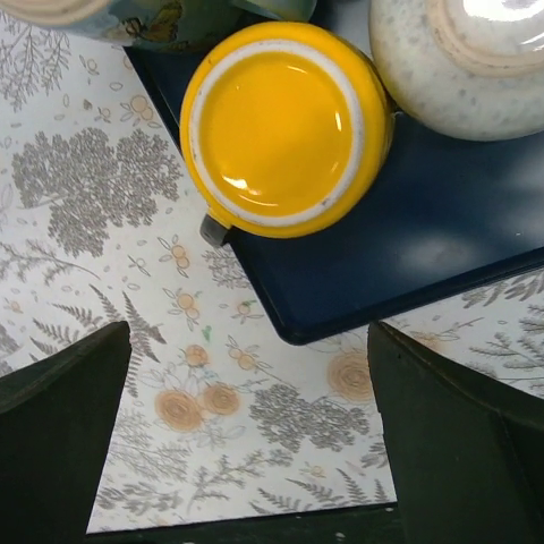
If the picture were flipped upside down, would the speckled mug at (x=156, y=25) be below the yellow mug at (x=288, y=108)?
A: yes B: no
A: yes
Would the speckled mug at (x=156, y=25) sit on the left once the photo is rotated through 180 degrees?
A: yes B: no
B: no
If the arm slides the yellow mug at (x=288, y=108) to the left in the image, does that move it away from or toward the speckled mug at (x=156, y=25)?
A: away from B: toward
B: toward
